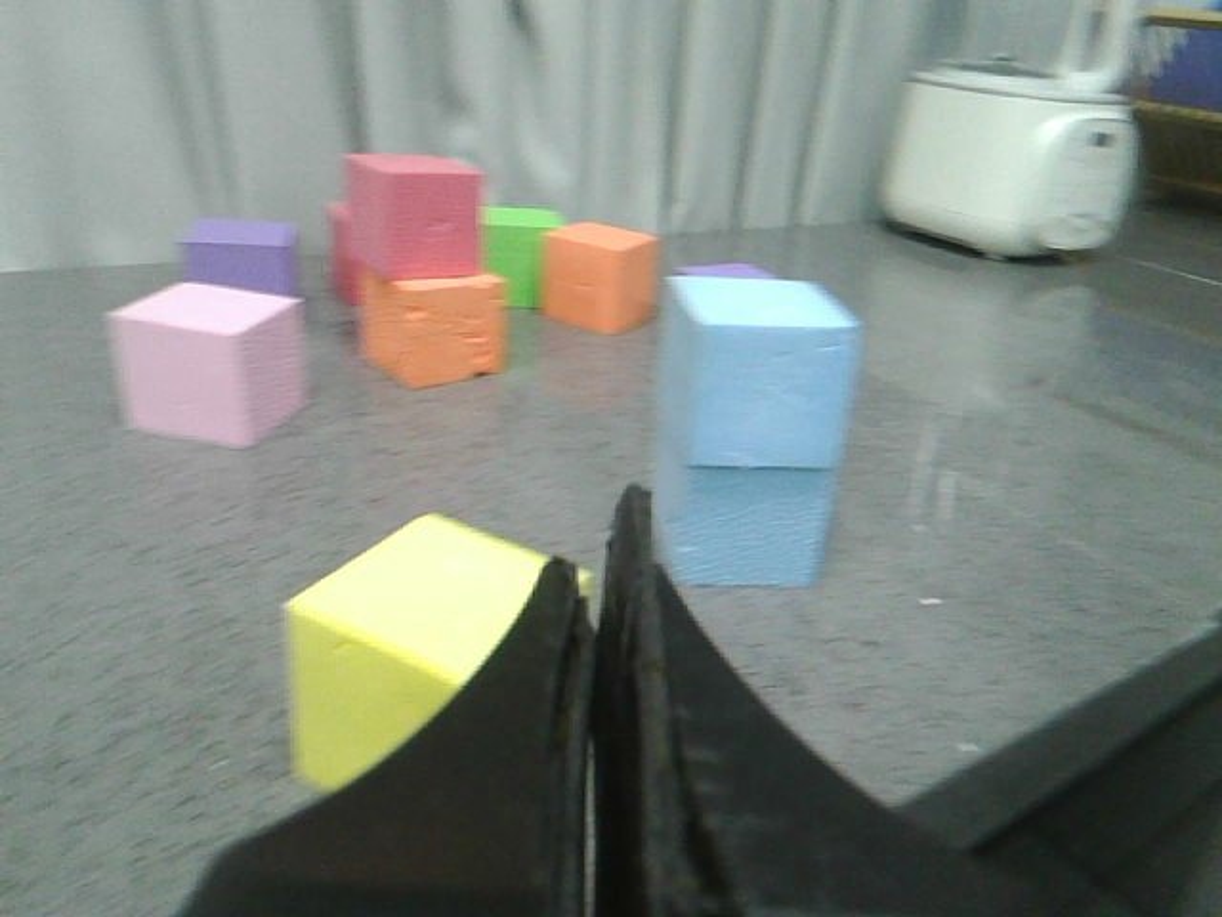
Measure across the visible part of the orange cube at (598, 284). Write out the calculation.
True size ≈ 8.0 cm
Endpoints: (595, 328), (604, 224)
Size in pixels = √((604 - 595)² + (328 - 224)²) = 104 px
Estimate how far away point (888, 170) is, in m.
1.084
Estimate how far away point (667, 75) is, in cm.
92.1
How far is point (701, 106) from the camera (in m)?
0.937
